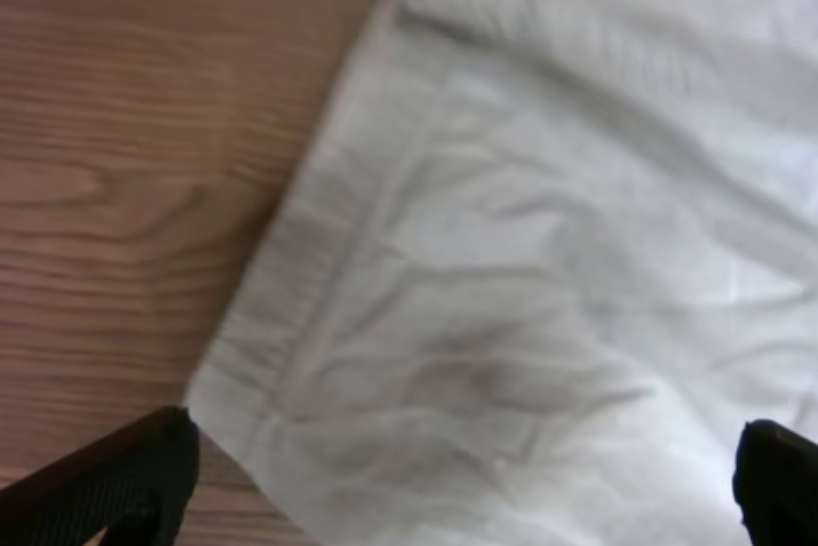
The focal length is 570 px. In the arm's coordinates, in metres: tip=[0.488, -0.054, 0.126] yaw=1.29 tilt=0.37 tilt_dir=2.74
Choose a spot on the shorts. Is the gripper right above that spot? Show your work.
Shorts: at (609, 257)
Spot straight below the gripper: (455, 294)
Gap right in the image ≈ 0.061 m
Gap up in the image ≈ 0.016 m
Image right, in the arm's axes = (cos(yaw), sin(yaw)) = (cos(1.29), sin(1.29)) = (0.277, 0.961)
Image up, in the arm's axes = (-sin(yaw), cos(yaw)) = (-0.961, 0.277)
Move = gap right · image right + gap up · image up = 0.061 · (0.277, 0.961) + 0.016 · (-0.961, 0.277) = (0.002, 0.063) m
Target = tip + move = (0.488, -0.054) + (0.002, 0.063) = (0.490, 0.009) m
Length of the move = √(0.002² + 0.063²) = 0.063 m
Lined up (within 0.02 m)? 0.063 ≥ 0.02, so no
